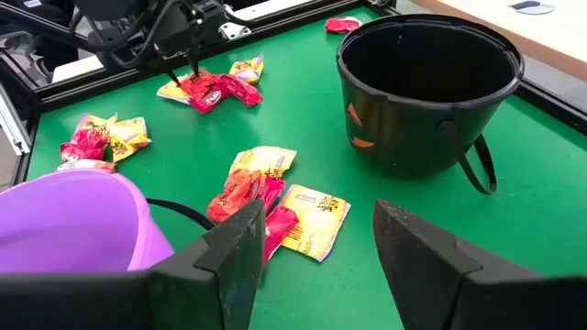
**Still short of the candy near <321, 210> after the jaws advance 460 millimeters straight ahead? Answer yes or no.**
No.

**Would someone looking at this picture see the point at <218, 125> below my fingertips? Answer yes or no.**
No.

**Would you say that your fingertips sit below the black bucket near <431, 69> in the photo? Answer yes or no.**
Yes.

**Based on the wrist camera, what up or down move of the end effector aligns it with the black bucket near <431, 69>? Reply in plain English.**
The gripper's vertical error to the black bucket near <431, 69>, expressed in its own frame, is 35 millimeters up.

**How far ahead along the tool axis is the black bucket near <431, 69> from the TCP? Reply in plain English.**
Along the tool axis, the black bucket near <431, 69> sits beyond the tool tip by 309 millimeters.

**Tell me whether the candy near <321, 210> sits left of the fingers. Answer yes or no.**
No.

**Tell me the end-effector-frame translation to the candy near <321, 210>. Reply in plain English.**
The TCP reaches the candy near <321, 210> after a tool-frame translation of 22 millimeters right, 115 millimeters down and 206 millimeters forward.

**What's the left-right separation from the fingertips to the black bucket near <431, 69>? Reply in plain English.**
The left/right displacement of the black bucket near <431, 69> relative to the tool tip is 170 millimeters right.

